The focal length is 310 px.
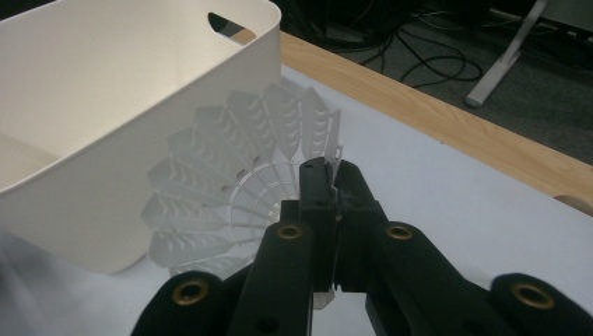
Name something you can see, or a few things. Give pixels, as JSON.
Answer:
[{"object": "held white plastic shuttlecock", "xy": [231, 203]}]

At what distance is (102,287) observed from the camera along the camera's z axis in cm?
26.5

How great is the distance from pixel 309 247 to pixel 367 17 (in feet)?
5.233

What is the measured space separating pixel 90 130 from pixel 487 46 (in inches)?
72.05

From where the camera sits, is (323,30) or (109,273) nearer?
(109,273)

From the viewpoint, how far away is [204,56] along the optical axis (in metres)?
0.380

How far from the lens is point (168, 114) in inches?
7.96

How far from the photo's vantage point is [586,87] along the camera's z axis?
4.483ft

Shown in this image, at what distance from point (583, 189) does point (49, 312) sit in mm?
551

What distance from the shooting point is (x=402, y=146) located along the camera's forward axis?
360mm

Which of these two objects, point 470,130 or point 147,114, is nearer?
point 147,114

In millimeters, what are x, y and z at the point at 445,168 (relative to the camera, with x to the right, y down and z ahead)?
(167, 1, 338)

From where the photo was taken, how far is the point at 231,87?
23.9 centimetres

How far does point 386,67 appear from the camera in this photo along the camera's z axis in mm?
1483

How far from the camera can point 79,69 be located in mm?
310

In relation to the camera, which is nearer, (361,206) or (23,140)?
(361,206)

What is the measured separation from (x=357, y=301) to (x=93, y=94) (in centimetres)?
34.5

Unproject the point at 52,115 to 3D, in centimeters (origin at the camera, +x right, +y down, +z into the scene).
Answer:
(-25.1, -5.4, 31.1)
